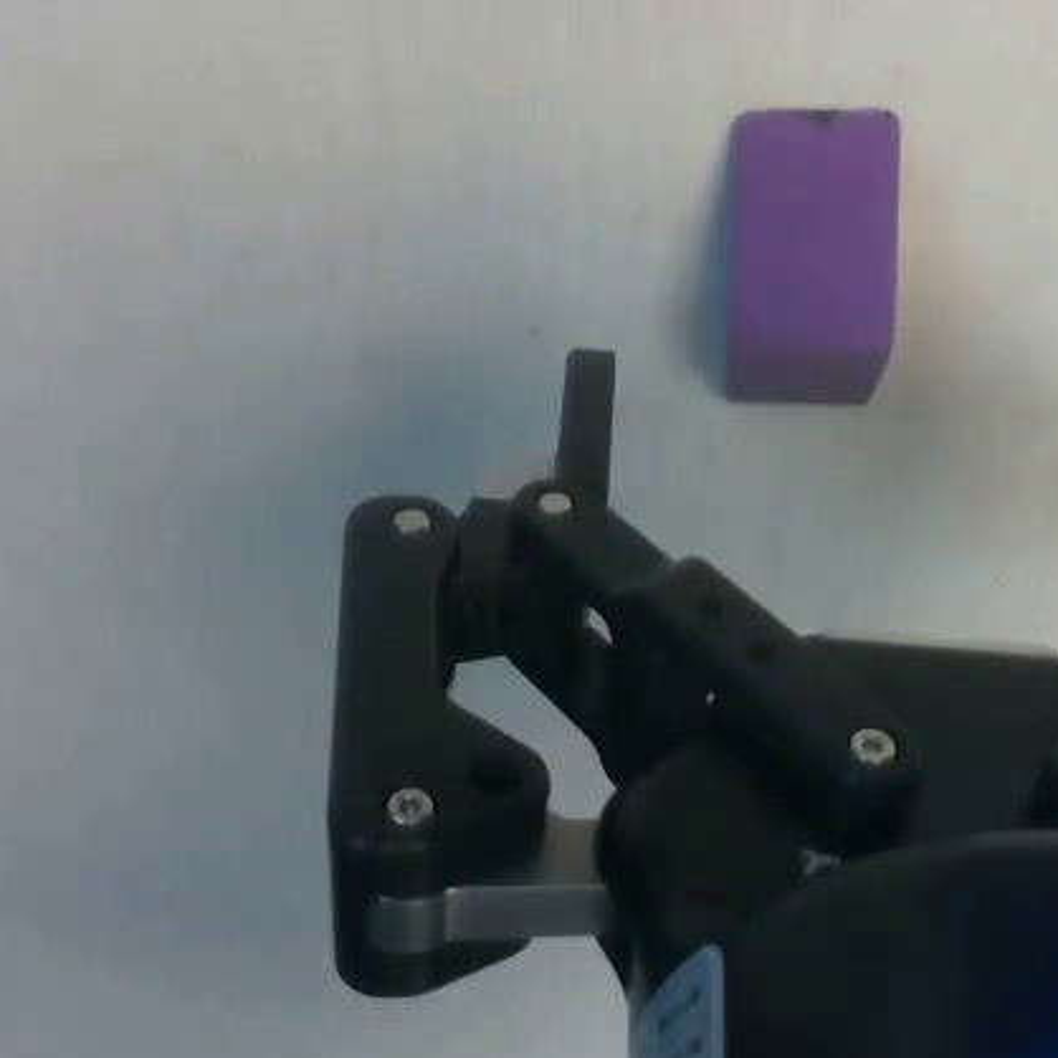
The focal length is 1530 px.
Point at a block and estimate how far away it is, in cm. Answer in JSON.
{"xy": [811, 249], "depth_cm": 26.6}
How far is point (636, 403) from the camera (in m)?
0.307
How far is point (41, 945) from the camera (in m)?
0.412
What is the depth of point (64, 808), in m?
0.380
